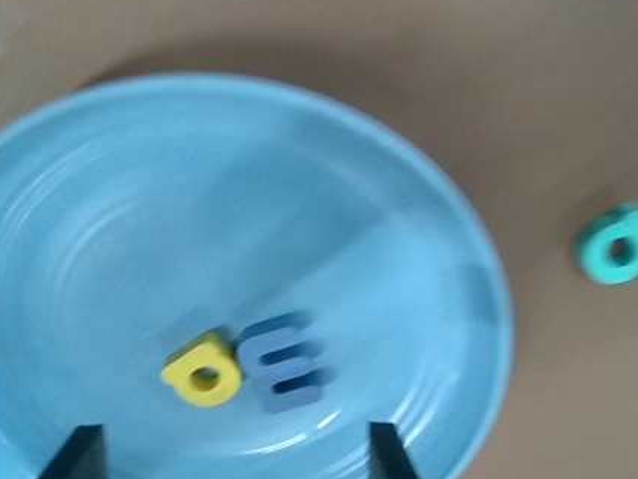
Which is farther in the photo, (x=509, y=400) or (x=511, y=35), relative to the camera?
(x=509, y=400)

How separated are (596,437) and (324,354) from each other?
0.404 ft

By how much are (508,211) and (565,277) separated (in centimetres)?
3.6

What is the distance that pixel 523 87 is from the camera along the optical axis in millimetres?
182

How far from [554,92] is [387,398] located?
0.123 m

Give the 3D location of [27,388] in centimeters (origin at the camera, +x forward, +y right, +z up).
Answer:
(20.3, -10.6, -5.4)

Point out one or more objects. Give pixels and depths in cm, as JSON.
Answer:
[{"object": "blue plate", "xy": [92, 250], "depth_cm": 18.9}]

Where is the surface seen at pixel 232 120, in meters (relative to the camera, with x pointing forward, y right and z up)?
(0.169, -0.025, 0.035)

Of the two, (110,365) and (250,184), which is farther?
(110,365)

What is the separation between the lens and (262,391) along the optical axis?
21.4 cm

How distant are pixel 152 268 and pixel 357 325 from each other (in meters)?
0.075

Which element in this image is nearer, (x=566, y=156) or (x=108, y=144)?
(x=108, y=144)

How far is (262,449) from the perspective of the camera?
230 millimetres

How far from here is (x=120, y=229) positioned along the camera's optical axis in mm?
187

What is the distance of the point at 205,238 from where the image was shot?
19.1cm

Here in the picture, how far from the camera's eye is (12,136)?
153 millimetres

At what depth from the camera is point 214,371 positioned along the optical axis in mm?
211

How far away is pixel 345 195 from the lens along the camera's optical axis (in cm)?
18.6
